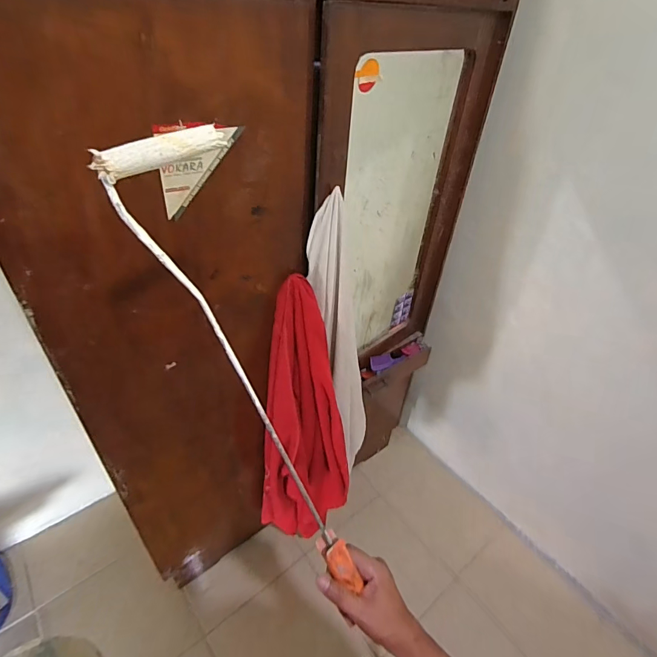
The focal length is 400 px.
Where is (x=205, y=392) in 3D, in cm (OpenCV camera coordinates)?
(-27.7, 14.4, 90.8)

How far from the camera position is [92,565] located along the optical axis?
5.023ft

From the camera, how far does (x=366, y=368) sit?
4.212ft

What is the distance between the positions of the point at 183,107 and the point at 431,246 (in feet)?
2.666

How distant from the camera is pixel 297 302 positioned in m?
0.865

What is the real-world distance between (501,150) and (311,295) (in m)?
0.701

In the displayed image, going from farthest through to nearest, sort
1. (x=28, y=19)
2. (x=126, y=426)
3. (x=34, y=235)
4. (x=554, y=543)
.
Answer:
(x=554, y=543) → (x=126, y=426) → (x=34, y=235) → (x=28, y=19)

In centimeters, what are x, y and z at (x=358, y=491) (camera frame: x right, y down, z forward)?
(13.2, 72.0, 177.2)

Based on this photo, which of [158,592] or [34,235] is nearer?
[34,235]

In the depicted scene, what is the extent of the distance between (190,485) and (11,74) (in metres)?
0.991

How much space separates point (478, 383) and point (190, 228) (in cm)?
123.7

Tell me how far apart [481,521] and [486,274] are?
105.4 cm

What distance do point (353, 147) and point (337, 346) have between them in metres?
0.440

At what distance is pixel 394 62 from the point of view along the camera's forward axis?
742mm

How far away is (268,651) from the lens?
134.3 centimetres

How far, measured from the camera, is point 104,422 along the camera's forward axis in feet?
2.615

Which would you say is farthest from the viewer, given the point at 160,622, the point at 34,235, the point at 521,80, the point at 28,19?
the point at 160,622

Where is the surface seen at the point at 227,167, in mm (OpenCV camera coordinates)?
(-166, -265, 661)

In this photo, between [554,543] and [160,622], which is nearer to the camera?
[160,622]

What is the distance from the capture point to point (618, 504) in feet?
4.430

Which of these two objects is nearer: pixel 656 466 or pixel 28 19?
pixel 28 19

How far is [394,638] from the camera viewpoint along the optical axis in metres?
0.467

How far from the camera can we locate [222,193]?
67.9 cm
